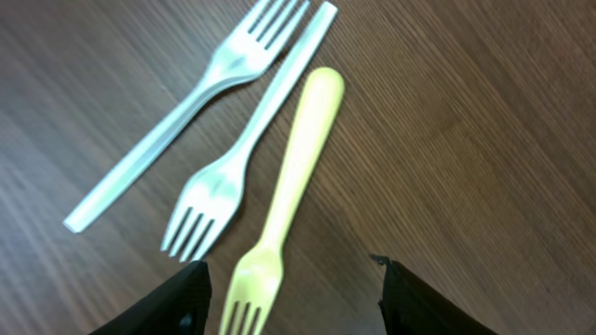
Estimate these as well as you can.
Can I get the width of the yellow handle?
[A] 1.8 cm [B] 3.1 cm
A
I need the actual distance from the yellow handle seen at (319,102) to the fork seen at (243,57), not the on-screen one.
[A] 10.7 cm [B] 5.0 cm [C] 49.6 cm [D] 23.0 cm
B
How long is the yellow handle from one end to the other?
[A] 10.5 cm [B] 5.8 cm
A
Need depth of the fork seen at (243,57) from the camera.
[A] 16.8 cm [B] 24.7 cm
A
